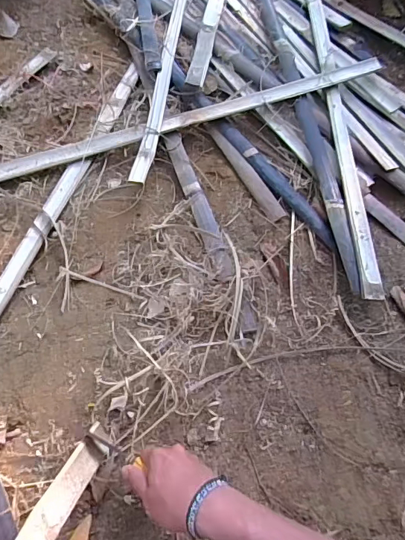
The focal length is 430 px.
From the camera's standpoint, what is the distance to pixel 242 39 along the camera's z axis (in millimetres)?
960

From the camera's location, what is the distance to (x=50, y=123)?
852 mm

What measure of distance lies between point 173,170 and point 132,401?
419 mm

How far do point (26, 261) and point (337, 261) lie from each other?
0.512 m

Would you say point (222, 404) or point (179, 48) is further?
point (179, 48)

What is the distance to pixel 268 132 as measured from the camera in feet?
2.792

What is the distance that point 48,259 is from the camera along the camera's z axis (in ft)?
2.313

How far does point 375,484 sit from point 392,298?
279mm

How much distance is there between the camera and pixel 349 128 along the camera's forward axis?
2.748 ft

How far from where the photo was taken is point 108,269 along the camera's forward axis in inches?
27.43

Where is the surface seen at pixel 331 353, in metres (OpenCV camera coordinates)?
(0.196, 0.126, 0.669)

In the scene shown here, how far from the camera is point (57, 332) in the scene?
2.118ft

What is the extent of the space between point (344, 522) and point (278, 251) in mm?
396

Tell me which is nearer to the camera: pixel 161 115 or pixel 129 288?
pixel 129 288

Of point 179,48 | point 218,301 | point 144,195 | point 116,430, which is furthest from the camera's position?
point 179,48

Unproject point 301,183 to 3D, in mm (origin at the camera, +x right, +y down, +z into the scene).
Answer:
(186, -162, 809)

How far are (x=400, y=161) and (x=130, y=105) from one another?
54.7 cm

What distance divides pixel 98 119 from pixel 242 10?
45.1 cm

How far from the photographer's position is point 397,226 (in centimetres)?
78.0

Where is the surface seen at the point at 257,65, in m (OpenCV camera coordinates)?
(0.117, -0.432, 0.899)

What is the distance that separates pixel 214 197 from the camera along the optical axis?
0.783m

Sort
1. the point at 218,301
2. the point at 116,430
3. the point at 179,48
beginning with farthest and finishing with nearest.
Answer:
the point at 179,48 > the point at 218,301 > the point at 116,430

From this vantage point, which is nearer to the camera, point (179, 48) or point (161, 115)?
point (161, 115)
